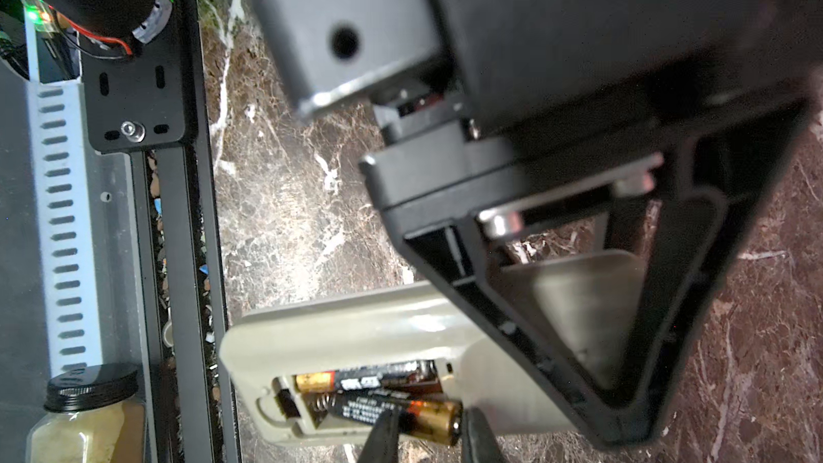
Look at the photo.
Which direction, left or right, would you tug the spice jar @ <86, 445> to get it nearer the middle of the image? Answer: right
If a fog effect that thickens with distance were added to this image, which of the spice jar @ <86, 445> or the batteries @ <381, 372> would stay more clearly visible? Answer: the batteries
If a sideways scanning beam hits the batteries @ <381, 372> after the spice jar @ <86, 445>, is it travelling toward the right or left? Answer: right
To make the spice jar @ <86, 445> as far from the camera as the batteries @ <381, 372>, which way would the spice jar @ <86, 445> need to move, away from the camera or toward the camera? Answer: toward the camera
Moving your eyes upward from the bottom of the picture, which do you hit first: the spice jar @ <86, 445> or the remote control @ <365, 323>? Answer: the spice jar
If your eyes travel up the frame, which of the spice jar @ <86, 445> or the remote control @ <365, 323> is the final one they meet? Answer: the remote control
